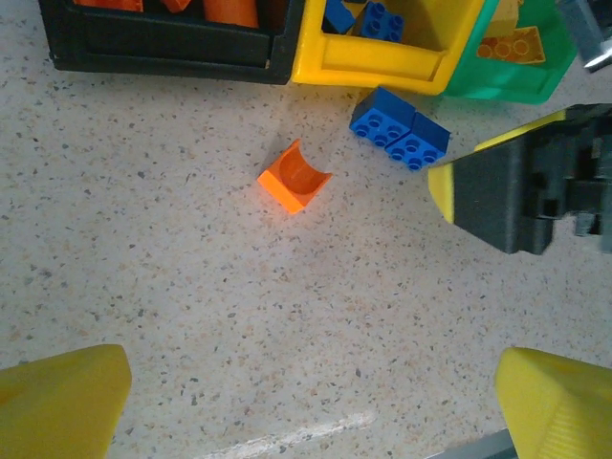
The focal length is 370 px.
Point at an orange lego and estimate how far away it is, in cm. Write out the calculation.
Location: (295, 176)
Opposite edges: (277, 159), (314, 196)
Span in the image = √((314 - 277)² + (196 - 159)²) = 52 px
Physical span ≈ 3.1 cm
Distance from the camera = focal length · physical span / span in the image = 370 · 3.1 / 52 = 22.1 cm
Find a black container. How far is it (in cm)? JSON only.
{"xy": [163, 48], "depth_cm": 18.5}
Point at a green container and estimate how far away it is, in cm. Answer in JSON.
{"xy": [507, 81], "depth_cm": 28.8}
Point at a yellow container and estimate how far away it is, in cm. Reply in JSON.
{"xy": [382, 62], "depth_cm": 23.6}
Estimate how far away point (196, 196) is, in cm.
21.4
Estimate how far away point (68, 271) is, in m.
0.182
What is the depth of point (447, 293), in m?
0.276
